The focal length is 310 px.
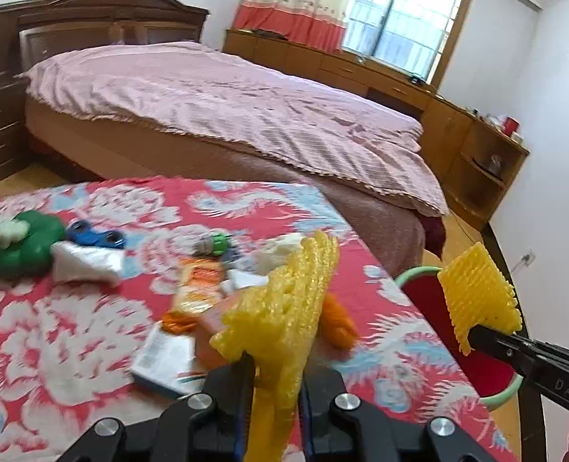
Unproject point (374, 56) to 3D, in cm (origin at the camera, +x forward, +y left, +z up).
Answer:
(306.9, -103.7, 203.9)

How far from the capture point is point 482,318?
0.184 meters

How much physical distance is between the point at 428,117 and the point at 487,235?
4.179ft

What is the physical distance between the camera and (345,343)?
0.826 feet

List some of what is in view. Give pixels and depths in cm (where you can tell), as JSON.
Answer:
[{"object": "blue fidget spinner", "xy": [93, 237], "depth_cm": 27.9}, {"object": "white bag", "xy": [85, 267], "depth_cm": 23.0}, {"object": "green toy", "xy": [25, 243], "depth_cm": 22.0}, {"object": "yellow foam fruit net", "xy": [282, 312]}, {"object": "pink cover", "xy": [231, 106], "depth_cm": 98.0}, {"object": "red floral tablecloth", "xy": [46, 333], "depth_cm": 18.8}]

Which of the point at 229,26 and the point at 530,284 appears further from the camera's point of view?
the point at 229,26

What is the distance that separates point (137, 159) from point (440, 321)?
40.06 inches

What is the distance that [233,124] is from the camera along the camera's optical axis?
913 mm

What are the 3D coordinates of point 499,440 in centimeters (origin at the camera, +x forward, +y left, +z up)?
(20.2, -22.2, -20.3)

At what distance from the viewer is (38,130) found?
1116mm

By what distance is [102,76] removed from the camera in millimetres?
1116

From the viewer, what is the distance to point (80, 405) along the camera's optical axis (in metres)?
0.156

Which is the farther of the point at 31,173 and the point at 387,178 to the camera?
the point at 31,173

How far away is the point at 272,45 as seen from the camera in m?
2.907

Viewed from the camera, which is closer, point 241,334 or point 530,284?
point 241,334

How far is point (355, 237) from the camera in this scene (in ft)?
1.411

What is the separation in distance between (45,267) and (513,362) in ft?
1.273

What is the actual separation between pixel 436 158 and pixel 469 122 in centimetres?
49.4
